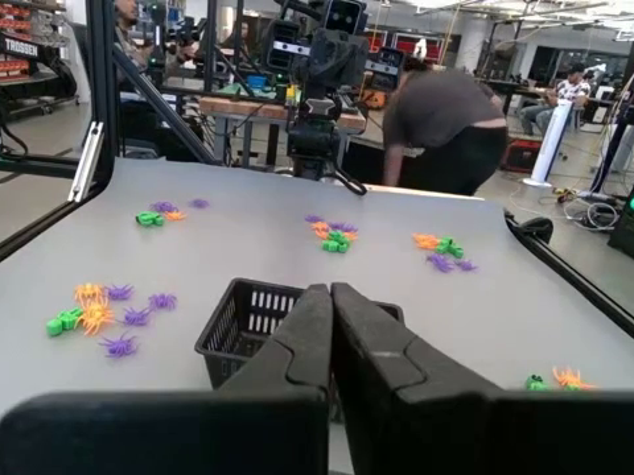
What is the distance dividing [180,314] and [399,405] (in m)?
0.392

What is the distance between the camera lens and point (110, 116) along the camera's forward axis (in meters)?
0.700

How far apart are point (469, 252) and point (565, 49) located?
4.928 meters

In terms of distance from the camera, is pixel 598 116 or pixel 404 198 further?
pixel 598 116

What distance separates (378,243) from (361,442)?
0.580 metres

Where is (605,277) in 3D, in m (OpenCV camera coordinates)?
(1.842, 0.258, 2.886)

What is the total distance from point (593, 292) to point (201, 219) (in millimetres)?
538

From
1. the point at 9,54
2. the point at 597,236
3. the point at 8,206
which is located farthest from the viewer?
the point at 597,236

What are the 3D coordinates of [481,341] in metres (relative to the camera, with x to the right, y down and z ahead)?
(0.167, 0.106, 0.454)

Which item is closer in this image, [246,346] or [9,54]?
[246,346]

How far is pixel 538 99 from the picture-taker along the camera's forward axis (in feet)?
16.211

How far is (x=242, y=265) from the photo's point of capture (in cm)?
52.9

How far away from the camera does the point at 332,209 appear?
2.479 feet

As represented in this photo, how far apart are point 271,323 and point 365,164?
236.6 centimetres

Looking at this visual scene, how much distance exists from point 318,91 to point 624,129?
13.136ft

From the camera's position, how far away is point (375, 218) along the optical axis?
0.744 meters

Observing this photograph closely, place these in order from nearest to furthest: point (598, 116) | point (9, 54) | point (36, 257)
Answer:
1. point (36, 257)
2. point (9, 54)
3. point (598, 116)

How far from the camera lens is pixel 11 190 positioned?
2760 mm

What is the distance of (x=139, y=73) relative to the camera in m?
0.682

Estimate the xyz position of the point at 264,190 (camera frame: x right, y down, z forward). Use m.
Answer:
(-0.098, -0.088, 0.795)

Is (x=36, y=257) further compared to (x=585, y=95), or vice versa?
(x=585, y=95)

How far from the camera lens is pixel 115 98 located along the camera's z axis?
699 millimetres

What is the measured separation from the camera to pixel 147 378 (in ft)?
1.093
